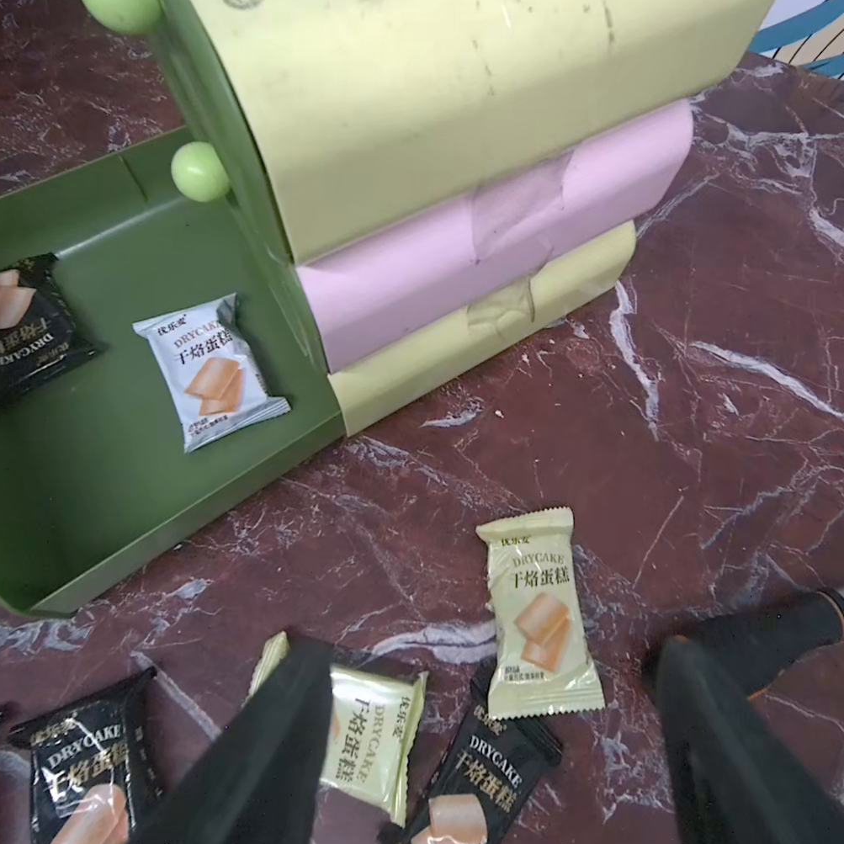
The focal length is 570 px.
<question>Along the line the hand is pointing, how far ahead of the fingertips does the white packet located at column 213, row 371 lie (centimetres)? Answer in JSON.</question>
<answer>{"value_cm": 20.7}</answer>
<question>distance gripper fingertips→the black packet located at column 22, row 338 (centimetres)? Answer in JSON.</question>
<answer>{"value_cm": 33.2}</answer>
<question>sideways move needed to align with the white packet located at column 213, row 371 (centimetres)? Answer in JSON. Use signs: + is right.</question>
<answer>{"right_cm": -15.5}</answer>
